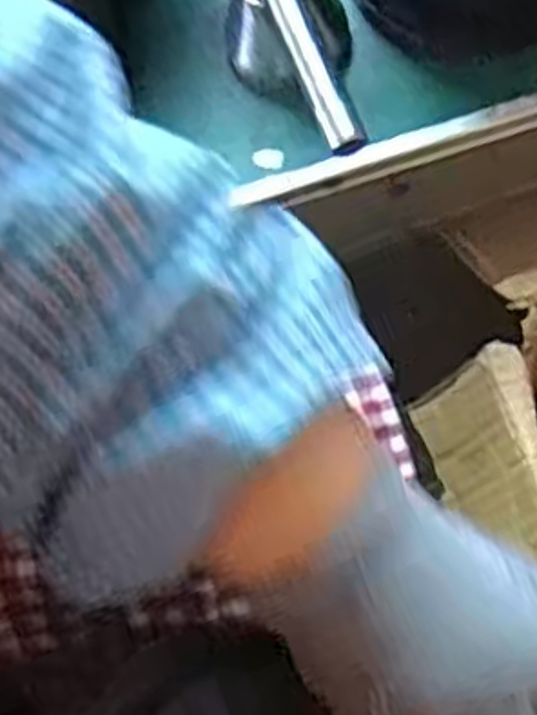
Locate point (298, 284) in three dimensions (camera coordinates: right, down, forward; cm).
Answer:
(0.8, -1.9, 29.4)

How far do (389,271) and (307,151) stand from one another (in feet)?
0.51

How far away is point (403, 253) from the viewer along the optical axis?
2.248 feet

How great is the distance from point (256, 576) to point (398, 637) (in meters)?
0.04

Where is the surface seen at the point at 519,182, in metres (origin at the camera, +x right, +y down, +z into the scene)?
(0.157, -0.110, 0.688)

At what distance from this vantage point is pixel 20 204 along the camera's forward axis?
26.6cm

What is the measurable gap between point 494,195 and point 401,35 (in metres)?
0.17

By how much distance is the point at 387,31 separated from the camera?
55.0 centimetres

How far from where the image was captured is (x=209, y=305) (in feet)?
0.90

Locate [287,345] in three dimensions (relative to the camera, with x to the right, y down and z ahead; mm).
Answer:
(5, -3, 281)

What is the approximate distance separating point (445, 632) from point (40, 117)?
16.7 cm

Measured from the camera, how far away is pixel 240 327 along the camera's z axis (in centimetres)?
27.7

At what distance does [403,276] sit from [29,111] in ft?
1.42

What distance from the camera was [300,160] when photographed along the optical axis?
0.55 m

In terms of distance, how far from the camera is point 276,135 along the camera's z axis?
0.56m

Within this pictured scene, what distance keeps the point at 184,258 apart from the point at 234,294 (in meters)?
0.01

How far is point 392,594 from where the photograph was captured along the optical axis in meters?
0.30

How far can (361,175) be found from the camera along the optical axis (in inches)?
21.64
